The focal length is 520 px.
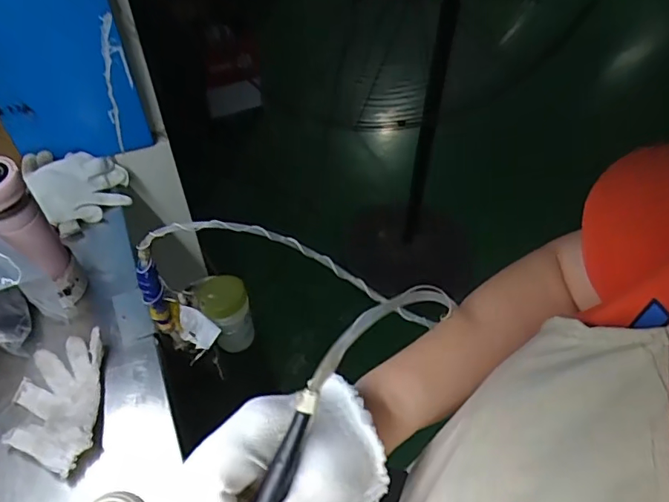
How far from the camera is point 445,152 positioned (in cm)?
146.2

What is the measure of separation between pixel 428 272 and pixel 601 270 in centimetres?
158.5

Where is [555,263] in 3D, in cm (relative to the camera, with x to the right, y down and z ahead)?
(15.6, 0.9, 37.1)

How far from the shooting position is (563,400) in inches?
8.56

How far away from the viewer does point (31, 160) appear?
0.854 m

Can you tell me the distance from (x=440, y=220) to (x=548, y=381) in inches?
65.19

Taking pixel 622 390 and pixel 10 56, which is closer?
pixel 622 390

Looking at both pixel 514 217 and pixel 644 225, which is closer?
pixel 644 225

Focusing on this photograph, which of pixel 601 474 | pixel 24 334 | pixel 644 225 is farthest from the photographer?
pixel 24 334

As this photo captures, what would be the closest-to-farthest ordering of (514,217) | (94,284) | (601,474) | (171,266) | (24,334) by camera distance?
(601,474)
(24,334)
(94,284)
(171,266)
(514,217)

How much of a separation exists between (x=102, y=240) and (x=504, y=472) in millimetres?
788

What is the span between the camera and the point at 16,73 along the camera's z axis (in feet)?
2.844

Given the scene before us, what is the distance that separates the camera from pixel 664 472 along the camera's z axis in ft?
0.573

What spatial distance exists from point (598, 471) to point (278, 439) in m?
0.153

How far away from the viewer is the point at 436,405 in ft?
1.082

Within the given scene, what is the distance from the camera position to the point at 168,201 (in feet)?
3.477

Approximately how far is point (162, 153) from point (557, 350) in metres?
0.884

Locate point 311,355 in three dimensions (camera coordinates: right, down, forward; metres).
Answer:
(-0.066, 0.297, 1.473)

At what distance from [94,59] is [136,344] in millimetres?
455

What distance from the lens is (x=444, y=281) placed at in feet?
6.262

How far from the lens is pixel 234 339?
2.800 feet

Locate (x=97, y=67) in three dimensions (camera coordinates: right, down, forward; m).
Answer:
(-0.380, -0.293, 0.820)

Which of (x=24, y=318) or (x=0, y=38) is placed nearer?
(x=24, y=318)
